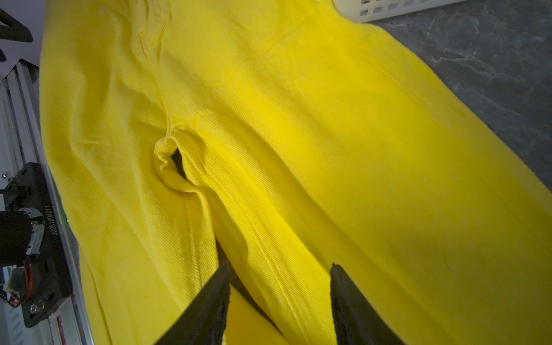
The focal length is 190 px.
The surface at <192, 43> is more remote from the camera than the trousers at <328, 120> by 4.9cm.
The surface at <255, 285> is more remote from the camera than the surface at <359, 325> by 10.2cm.
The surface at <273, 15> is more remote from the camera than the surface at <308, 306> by 4.3cm.
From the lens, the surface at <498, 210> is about 12.7cm away.
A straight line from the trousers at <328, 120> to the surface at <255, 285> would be 14.4cm long.
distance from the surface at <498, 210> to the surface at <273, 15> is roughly 23.5cm
